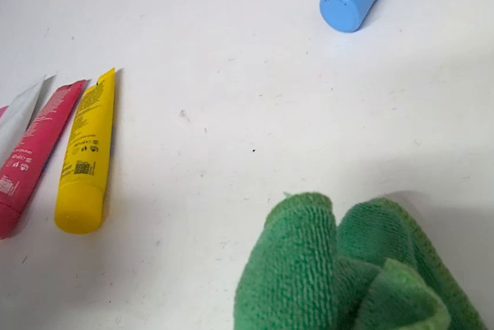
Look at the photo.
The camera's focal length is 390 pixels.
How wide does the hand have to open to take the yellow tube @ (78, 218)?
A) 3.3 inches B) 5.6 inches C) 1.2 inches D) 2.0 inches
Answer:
C
